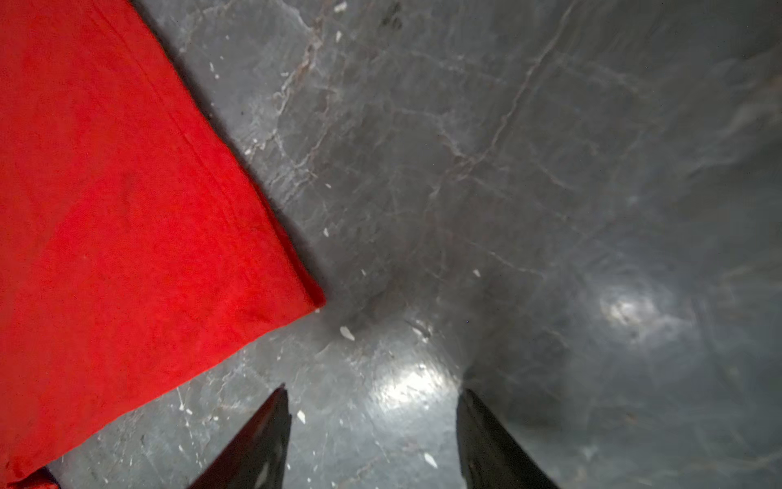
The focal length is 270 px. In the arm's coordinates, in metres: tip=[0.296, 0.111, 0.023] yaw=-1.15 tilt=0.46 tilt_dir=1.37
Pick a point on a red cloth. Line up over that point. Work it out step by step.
Red cloth: pixel (150, 267)
Going straight down, the gripper lands at: (385, 375)
Gap right in the picture ≈ -0.126 m
Gap up in the picture ≈ 0.030 m
Picture right, in the arm's axes = (cos(yaw), sin(yaw)) = (cos(-1.15), sin(-1.15)) = (0.408, -0.913)
Picture up, in the arm's axes = (-sin(yaw), cos(yaw)) = (0.913, 0.408)
Move = gap right × picture right + gap up × picture up = -0.126 × (0.408, -0.913) + 0.030 × (0.913, 0.408) = (-0.024, 0.127) m
Target = tip + move = (0.296, 0.111) + (-0.024, 0.127) = (0.272, 0.238) m
Distance to move = √((-0.024)² + 0.127²) = 0.129 m
Lined up before the move (within 0.02 m)? 0.129 ≥ 0.02, so no
